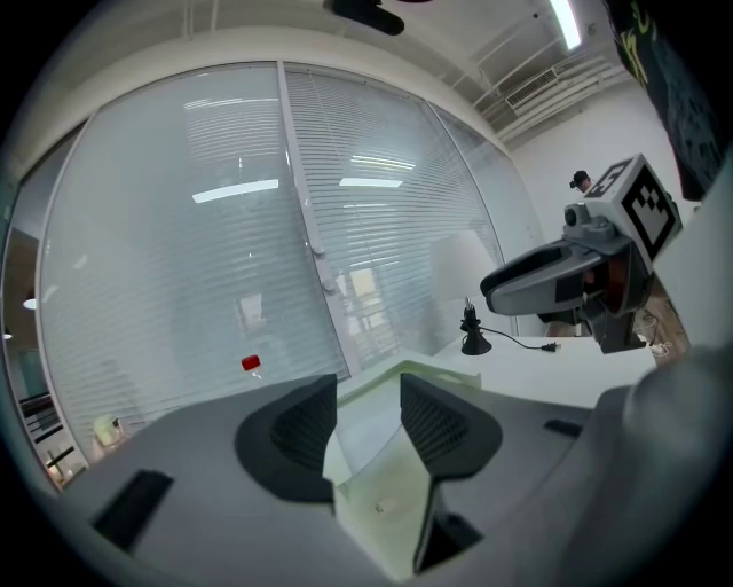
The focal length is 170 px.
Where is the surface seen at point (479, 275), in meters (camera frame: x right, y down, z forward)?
(0.264, -0.042, 0.370)

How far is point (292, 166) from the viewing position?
0.415 metres

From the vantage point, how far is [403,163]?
60.9 cm

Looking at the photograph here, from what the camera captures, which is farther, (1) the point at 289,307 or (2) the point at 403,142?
(2) the point at 403,142

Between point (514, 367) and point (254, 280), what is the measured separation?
635mm

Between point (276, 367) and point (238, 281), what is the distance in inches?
8.65

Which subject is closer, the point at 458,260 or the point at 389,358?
the point at 458,260

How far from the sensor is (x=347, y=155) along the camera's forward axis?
502 millimetres

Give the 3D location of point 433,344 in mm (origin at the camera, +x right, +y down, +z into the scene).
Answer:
(224, 176, 563)

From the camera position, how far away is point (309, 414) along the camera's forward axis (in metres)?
0.066

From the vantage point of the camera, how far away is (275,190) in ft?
1.307

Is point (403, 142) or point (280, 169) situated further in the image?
point (403, 142)

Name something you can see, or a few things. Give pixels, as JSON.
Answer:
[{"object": "green folder", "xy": [389, 515]}]

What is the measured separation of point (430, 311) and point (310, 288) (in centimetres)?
39.5

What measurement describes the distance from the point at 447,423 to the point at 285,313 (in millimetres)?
401

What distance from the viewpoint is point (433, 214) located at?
64.0 cm

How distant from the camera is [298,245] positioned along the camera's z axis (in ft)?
1.360

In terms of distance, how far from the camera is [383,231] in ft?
1.735
